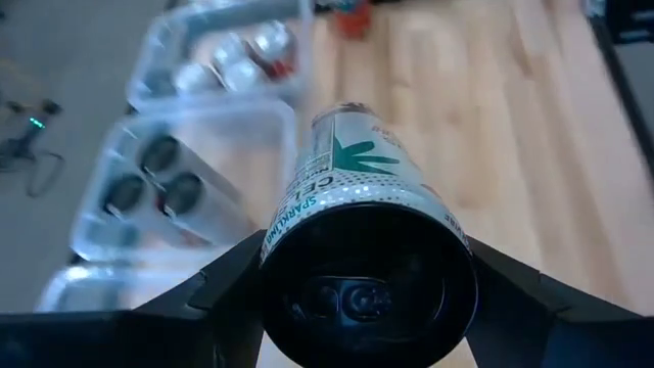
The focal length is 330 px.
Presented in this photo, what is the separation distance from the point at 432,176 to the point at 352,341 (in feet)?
1.358

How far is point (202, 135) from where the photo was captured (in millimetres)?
592

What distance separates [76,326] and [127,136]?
1.547 ft

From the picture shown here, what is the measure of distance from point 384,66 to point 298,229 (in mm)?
546

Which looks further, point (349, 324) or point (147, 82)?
point (147, 82)

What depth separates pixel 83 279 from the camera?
0.361 meters

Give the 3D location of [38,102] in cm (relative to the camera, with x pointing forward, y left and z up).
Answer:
(215.3, 191.7, 55.7)

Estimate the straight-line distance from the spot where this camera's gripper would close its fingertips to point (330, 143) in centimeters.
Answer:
3.7

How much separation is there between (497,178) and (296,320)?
1.427ft

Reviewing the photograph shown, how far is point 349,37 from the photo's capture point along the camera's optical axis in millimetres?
612

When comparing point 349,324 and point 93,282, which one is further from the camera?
point 93,282

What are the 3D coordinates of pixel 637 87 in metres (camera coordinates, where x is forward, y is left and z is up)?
(0.456, -0.427, 0.139)

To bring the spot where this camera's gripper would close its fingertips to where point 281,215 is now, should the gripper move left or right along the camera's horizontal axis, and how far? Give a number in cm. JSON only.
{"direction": "left", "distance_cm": 2.2}

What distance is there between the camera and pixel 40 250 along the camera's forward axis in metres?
1.657

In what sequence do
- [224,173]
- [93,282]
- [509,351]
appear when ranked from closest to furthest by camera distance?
[509,351]
[93,282]
[224,173]

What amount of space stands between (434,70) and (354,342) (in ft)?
1.775

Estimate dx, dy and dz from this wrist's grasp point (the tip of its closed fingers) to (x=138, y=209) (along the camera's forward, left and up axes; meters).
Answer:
(0.256, 0.223, -0.005)

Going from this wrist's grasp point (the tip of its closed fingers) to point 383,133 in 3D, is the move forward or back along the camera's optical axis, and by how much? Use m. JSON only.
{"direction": "forward", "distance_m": 0.025}

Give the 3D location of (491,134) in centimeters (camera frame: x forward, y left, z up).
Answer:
(47.5, -23.2, 7.6)

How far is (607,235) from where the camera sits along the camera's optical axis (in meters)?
0.390

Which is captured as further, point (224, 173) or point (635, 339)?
point (224, 173)

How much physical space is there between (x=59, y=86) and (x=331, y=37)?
2.407 metres

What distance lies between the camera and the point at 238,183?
53.4 centimetres

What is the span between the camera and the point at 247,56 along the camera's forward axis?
47.7 centimetres

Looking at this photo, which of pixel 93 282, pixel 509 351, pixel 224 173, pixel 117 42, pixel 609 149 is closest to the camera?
pixel 509 351

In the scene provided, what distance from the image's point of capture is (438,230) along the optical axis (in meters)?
0.076

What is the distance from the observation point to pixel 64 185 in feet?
5.904
